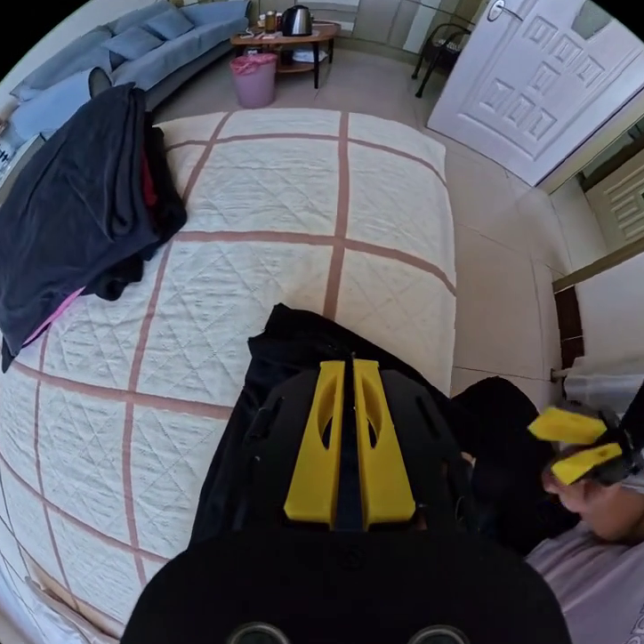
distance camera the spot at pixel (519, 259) Around 1075 mm.
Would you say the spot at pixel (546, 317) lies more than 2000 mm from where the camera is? No.
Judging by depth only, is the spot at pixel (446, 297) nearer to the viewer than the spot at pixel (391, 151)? Yes.
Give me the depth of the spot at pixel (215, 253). Around 257 mm.
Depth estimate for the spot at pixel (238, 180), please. Around 283 mm.
